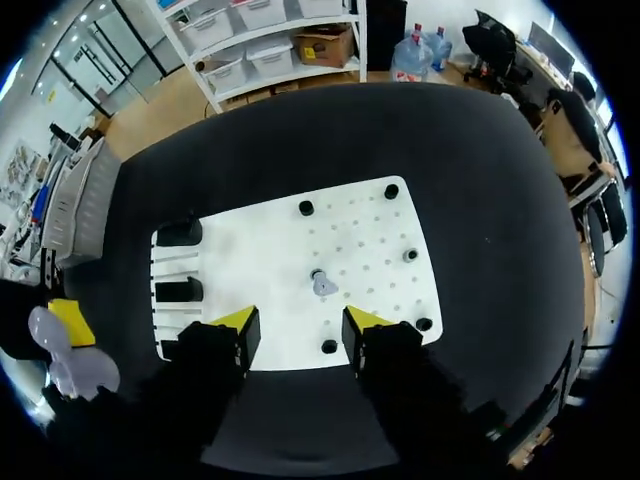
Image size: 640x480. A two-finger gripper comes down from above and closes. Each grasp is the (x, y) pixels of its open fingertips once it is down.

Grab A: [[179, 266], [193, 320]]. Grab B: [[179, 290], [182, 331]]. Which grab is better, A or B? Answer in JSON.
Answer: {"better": "A", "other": "finger_hits_object"}

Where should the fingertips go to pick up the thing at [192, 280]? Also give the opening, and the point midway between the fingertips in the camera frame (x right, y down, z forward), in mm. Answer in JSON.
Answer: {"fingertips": [[184, 272], [186, 313]], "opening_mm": 42, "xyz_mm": [-123, 60, 180]}

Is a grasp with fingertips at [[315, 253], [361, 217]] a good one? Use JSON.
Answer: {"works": false, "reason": "misses"}

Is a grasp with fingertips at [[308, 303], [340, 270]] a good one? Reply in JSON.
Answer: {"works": true}

